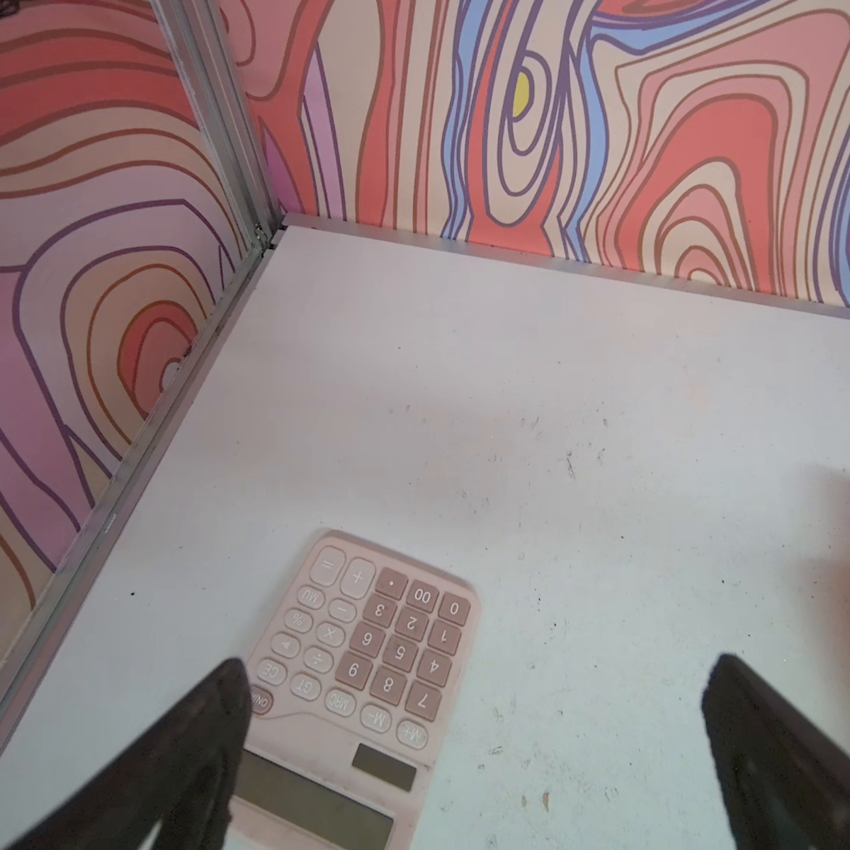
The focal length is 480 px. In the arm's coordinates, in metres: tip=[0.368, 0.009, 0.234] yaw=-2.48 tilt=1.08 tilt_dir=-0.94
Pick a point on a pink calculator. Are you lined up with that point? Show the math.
Pink calculator: at (359, 656)
Going straight down, the gripper lands at: (444, 744)
Error right in the picture ≈ -0.051 m
Error up in the picture ≈ 0.040 m
Picture right, in the arm's axes = (cos(yaw), sin(yaw)) = (cos(-2.48), sin(-2.48)) = (-0.789, -0.614)
Picture up, in the arm's axes = (-sin(yaw), cos(yaw)) = (0.614, -0.789)
Move = error right · picture right + error up · picture up = -0.051 · (-0.789, -0.614) + 0.040 · (0.614, -0.789) = (0.065, 0.000) m
New position = tip + move = (0.368, 0.009) + (0.065, 0.000) = (0.433, 0.009) m
Length of the move = √(0.065² + 0.000²) = 0.065 m
Lined up (within 0.02 m)? 0.065 ≥ 0.02, so no
